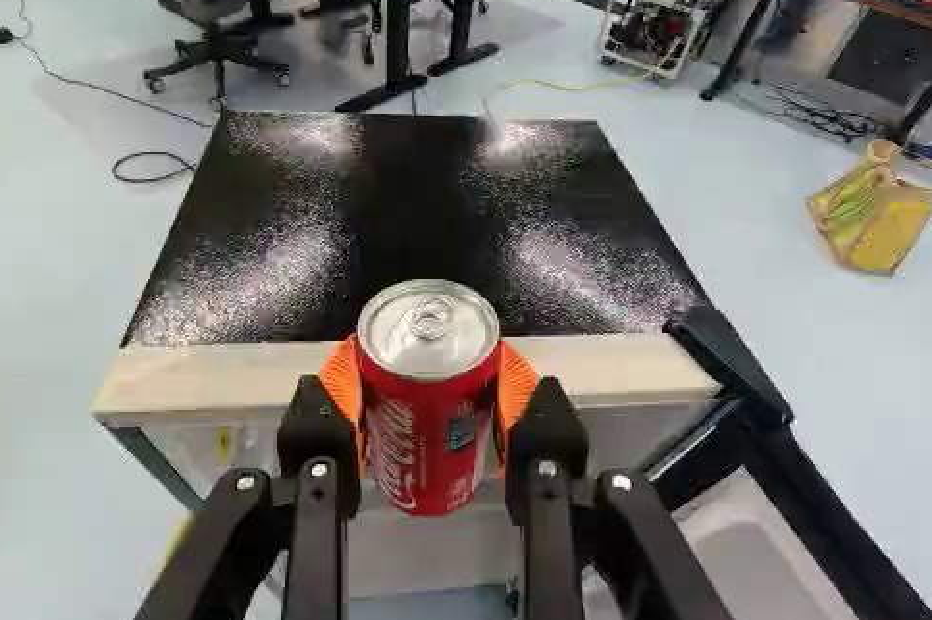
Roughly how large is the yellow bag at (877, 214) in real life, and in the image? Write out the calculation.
True size ≈ 40.1 cm
Edge pixels: (841, 175), (910, 251)
Size in the image = √((910 - 841)² + (251 - 175)²) = 103 px
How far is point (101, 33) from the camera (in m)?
2.47
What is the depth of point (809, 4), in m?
2.55
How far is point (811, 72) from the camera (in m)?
2.68
